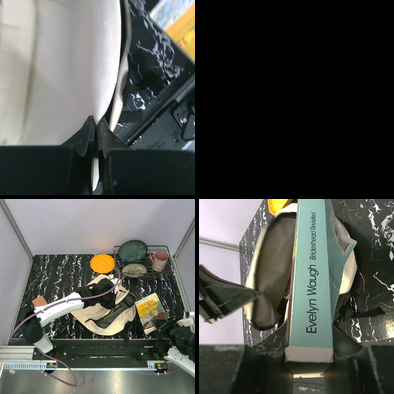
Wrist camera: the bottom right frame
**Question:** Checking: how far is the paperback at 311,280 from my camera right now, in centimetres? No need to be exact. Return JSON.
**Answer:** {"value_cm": 8}

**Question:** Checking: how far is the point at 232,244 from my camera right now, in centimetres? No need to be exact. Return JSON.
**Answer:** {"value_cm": 107}

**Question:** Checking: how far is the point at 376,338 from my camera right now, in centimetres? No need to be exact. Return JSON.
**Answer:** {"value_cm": 29}

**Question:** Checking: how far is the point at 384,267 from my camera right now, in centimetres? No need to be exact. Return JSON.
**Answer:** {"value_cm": 28}

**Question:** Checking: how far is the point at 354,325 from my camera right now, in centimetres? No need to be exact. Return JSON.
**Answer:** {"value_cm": 33}

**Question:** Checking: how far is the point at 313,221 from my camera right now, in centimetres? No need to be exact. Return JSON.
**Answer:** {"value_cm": 11}

